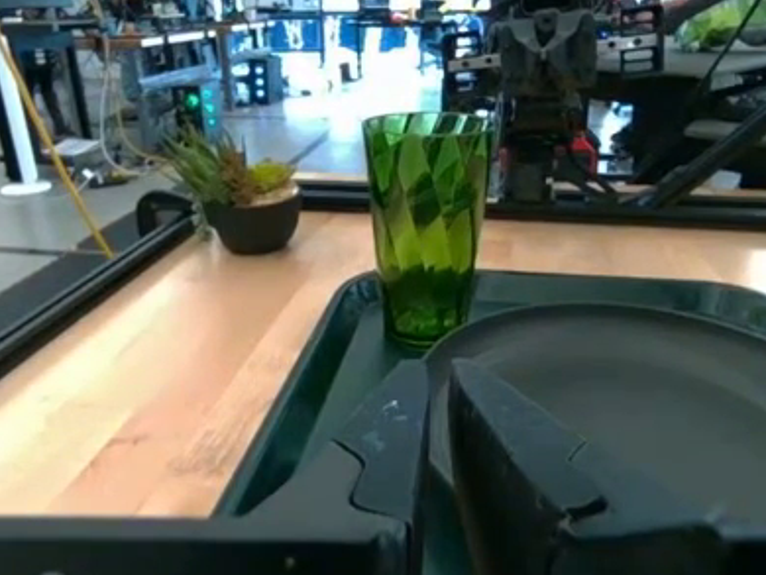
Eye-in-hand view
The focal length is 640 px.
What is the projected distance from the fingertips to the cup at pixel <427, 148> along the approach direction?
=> 0.32m.
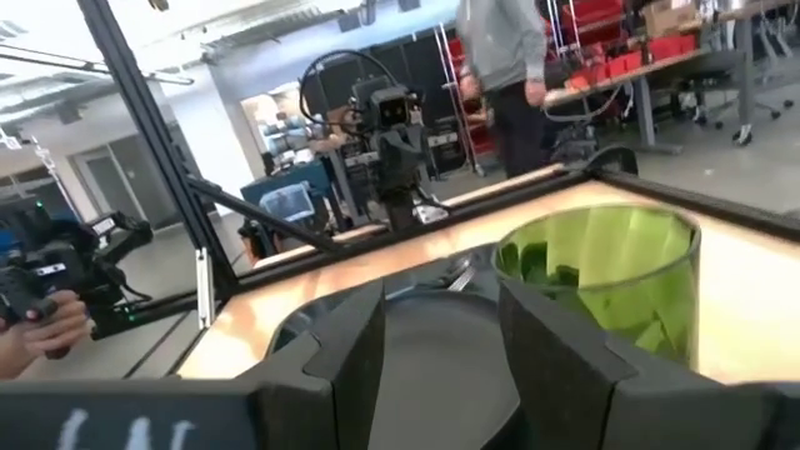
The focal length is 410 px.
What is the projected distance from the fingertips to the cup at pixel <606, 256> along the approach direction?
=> 0.09m.
